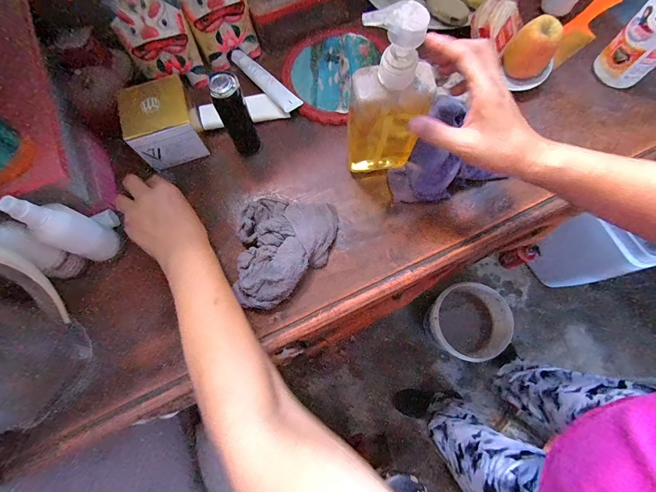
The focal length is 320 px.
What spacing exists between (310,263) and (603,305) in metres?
1.318

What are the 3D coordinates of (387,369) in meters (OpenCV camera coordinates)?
(0.233, 0.481, 1.251)

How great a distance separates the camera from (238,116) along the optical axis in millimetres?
418

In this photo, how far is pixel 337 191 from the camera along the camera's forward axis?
464 millimetres

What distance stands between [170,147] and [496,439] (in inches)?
32.15

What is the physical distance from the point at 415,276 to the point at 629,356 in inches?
49.48

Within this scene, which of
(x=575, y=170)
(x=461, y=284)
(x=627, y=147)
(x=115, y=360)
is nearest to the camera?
(x=575, y=170)

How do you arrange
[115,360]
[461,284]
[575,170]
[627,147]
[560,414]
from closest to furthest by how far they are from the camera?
1. [575,170]
2. [115,360]
3. [627,147]
4. [560,414]
5. [461,284]

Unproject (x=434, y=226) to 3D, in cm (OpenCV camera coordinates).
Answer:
(14.6, -2.7, 44.2)

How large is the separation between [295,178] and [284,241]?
117mm

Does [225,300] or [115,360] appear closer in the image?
[225,300]

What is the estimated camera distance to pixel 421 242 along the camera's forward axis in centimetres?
43.8

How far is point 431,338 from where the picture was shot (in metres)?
1.235

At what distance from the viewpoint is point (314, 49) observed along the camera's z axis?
51.9cm

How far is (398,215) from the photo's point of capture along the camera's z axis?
448mm

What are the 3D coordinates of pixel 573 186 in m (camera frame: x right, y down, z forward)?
(0.248, -0.060, 0.325)

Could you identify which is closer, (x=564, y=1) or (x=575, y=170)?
(x=575, y=170)

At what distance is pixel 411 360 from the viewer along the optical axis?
1.244 meters

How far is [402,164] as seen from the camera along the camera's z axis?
45.3 centimetres

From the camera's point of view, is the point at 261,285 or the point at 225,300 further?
the point at 261,285

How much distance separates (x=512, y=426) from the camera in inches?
44.48

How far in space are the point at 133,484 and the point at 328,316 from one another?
0.718 metres

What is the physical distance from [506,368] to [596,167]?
0.980m
